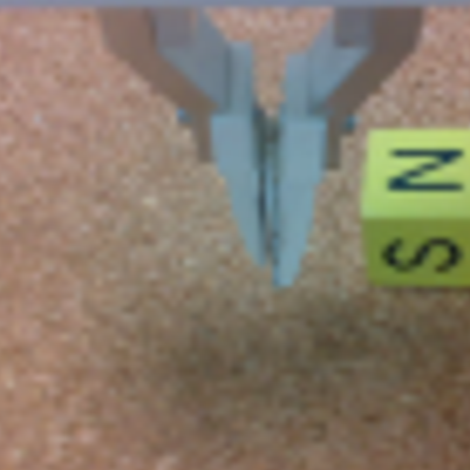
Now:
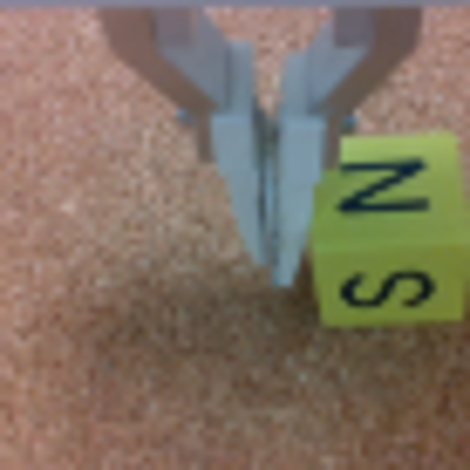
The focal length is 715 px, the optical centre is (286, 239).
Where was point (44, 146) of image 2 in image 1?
[116, 145]
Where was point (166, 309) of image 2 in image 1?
[244, 282]
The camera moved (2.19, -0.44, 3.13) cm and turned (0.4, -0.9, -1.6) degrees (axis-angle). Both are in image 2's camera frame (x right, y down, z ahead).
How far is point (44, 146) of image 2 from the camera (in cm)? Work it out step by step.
Match in image 1: (116, 145)
Lens distortion: small
Corrected for the turn = (116, 145) rotated by (-0.4, 0.9, 1.6) degrees = (131, 146)
Shift in x = 131 - 44 = 87 px
Pixels from centre = 131 - 286 = -155 px
Depth = (focal length * move right - pixels from centre * move ahead) / shift = (715 * 2.19 - (-155) * 3.13) / 87 = (1565.85 - (-485.15)) / 87 = 2051 / 87 = 23.6 cm
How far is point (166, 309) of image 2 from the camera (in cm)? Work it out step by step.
Match in image 1: (244, 282)
Lens distortion: small
Corrected for the turn = (244, 282) rotated by (-0.4, 0.9, 1.6) degrees = (254, 286)
Shift in x = 254 - 166 = 88 px
Pixels from centre = 254 - 286 = -32 px
Depth = (focal length * move right - pixels from centre * move ahead) / shift = (715 * 2.19 - (-32) * 3.13) / 88 = (1565.85 - (-100.16)) / 88 = 1666.01 / 88 = 18.9 cm
